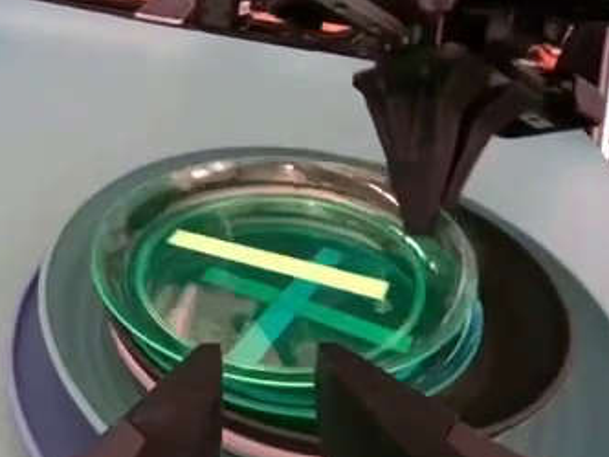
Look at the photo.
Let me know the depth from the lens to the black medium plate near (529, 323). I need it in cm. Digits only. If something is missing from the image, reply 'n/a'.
25.4
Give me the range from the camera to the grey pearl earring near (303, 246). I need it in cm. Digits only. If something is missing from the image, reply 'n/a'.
n/a
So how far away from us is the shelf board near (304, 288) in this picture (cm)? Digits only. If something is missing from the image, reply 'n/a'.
n/a
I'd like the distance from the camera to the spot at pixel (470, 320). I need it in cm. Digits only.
25.2
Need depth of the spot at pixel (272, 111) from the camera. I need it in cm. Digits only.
48.9
